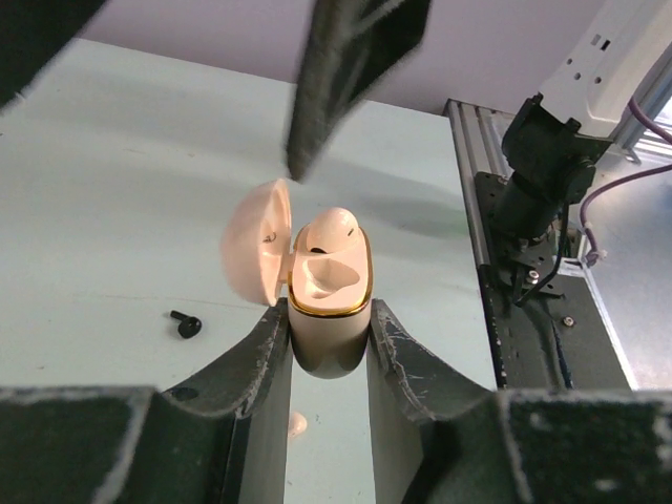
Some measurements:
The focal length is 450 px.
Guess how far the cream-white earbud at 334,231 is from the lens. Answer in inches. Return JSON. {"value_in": 5}
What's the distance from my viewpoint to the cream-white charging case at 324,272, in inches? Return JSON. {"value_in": 5}
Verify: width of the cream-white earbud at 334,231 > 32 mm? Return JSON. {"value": false}
